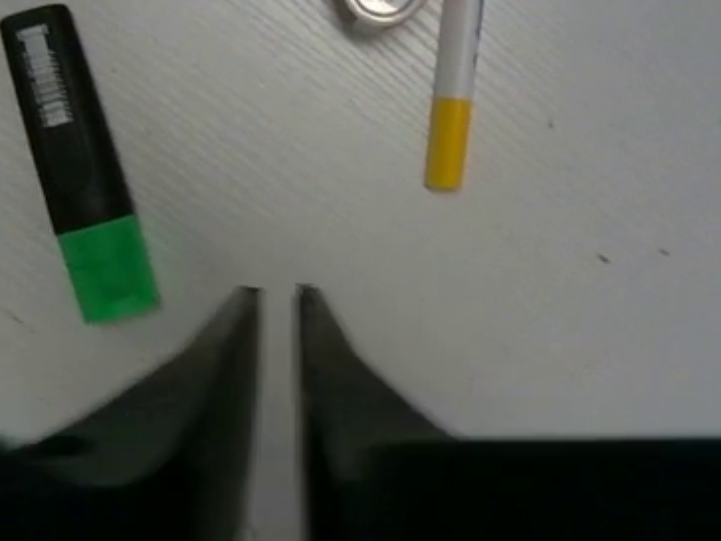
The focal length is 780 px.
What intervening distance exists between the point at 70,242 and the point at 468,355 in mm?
144

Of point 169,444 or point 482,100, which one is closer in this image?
point 169,444

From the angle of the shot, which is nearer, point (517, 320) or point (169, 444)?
point (169, 444)

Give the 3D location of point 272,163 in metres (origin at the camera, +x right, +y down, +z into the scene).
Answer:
(-0.030, -0.037, 0.265)

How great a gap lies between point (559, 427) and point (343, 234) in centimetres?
10.7

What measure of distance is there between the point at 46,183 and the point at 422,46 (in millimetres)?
133

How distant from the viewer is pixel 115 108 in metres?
0.256

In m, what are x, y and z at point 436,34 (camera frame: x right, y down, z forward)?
(0.026, -0.080, 0.261)

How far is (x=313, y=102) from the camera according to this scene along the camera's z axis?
262mm

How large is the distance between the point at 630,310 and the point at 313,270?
11.5cm

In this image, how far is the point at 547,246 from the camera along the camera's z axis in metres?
0.279

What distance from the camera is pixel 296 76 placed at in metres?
0.259

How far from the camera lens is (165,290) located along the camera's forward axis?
0.270m

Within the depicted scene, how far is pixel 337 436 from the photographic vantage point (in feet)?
0.269

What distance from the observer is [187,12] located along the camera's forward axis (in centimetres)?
25.2

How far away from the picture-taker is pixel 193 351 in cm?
11.2

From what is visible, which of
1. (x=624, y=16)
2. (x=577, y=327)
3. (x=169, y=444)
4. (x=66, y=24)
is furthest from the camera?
(x=577, y=327)

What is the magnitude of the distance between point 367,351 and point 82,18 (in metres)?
0.151

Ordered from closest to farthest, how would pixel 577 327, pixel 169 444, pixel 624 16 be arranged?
pixel 169 444 < pixel 624 16 < pixel 577 327

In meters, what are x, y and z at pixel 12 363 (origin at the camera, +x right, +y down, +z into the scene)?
(-0.124, 0.033, 0.271)

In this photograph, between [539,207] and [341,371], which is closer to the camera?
[341,371]

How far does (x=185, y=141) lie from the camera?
0.854ft

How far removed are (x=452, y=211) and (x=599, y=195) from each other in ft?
0.171
